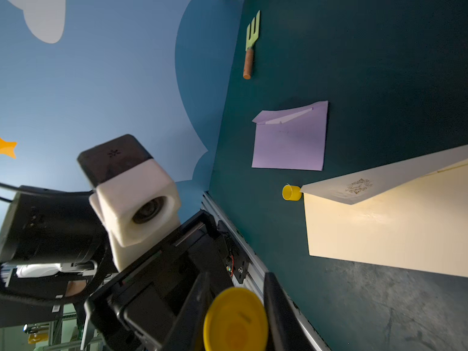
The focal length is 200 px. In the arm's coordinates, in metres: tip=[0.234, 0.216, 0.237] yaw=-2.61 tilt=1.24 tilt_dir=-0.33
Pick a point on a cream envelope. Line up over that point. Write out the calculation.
Cream envelope: at (421, 213)
Where the gripper would land: (449, 268)
Gap right in the picture ≈ -0.009 m
Gap up in the picture ≈ 0.049 m
Picture right, in the arm's axes = (cos(yaw), sin(yaw)) = (cos(-2.61), sin(-2.61)) = (-0.862, -0.507)
Picture up, in the arm's axes = (-sin(yaw), cos(yaw)) = (0.507, -0.862)
Move = gap right × picture right + gap up × picture up = -0.009 × (-0.862, -0.507) + 0.049 × (0.507, -0.862) = (0.033, -0.038) m
Target = tip + move = (0.234, 0.216) + (0.033, -0.038) = (0.267, 0.178) m
Distance to move = √(0.033² + (-0.038)²) = 0.050 m
Lined up already (within 0.02 m)? 0.050 ≥ 0.02, so no
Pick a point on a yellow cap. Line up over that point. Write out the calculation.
Yellow cap: at (235, 323)
Where the gripper would land: (449, 268)
Gap right in the picture ≈ 0.017 m (measured in the arm's xy plane; from this camera angle, the point appears left of the landing spot)
Gap up in the picture ≈ -0.007 m
Picture right, in the arm's axes = (cos(yaw), sin(yaw)) = (cos(-2.61), sin(-2.61)) = (-0.862, -0.507)
Picture up, in the arm's axes = (-sin(yaw), cos(yaw)) = (0.507, -0.862)
Move = gap right × picture right + gap up × picture up = 0.017 × (-0.862, -0.507) + (-0.007) × (0.507, -0.862) = (-0.018, -0.003) m
Target = tip + move = (0.234, 0.216) + (-0.018, -0.003) = (0.216, 0.213) m
Distance to move = √((-0.018)² + (-0.003)²) = 0.018 m
Lined up already (within 0.02 m)? 0.018 < 0.02, so yes
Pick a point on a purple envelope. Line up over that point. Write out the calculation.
Purple envelope: at (289, 137)
Where the gripper would land: (449, 268)
Gap right in the picture ≈ -0.181 m
Gap up in the picture ≈ 0.214 m
Picture right, in the arm's axes = (cos(yaw), sin(yaw)) = (cos(-2.61), sin(-2.61)) = (-0.862, -0.507)
Picture up, in the arm's axes = (-sin(yaw), cos(yaw)) = (0.507, -0.862)
Move = gap right × picture right + gap up × picture up = -0.181 × (-0.862, -0.507) + 0.214 × (0.507, -0.862) = (0.265, -0.093) m
Target = tip + move = (0.234, 0.216) + (0.265, -0.093) = (0.499, 0.123) m
Distance to move = √(0.265² + (-0.093)²) = 0.281 m
Lined up already (within 0.02 m)? 0.281 ≥ 0.02, so no
